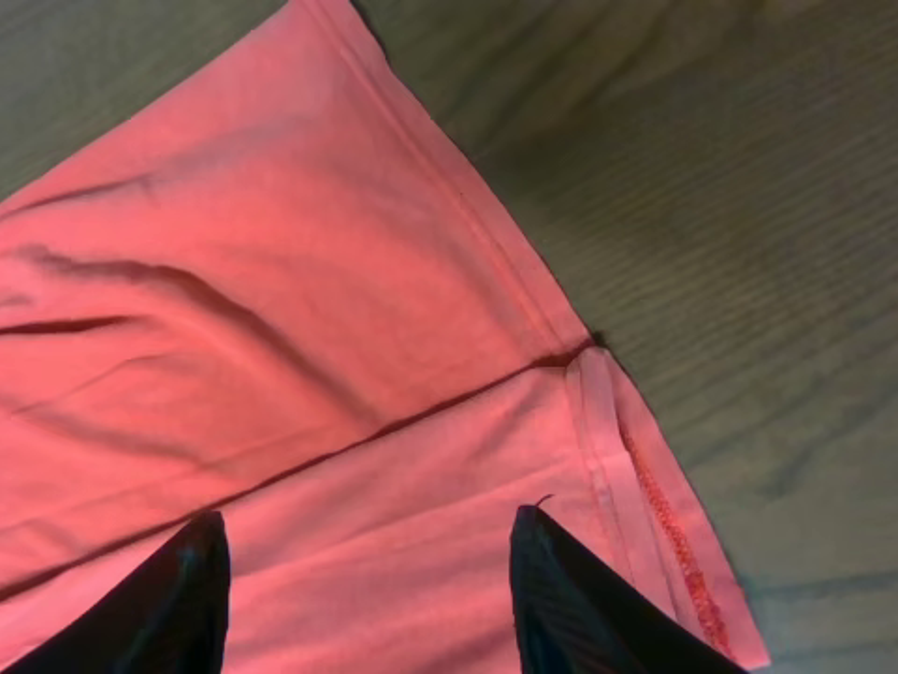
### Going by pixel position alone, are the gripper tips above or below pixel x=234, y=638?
Above.

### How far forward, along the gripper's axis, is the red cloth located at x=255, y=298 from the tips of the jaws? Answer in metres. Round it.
Approximately 0.21 metres.

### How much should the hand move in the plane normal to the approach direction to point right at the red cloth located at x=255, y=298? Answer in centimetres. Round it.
6 centimetres left, 4 centimetres down.

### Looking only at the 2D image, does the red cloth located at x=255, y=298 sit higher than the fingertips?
Yes.

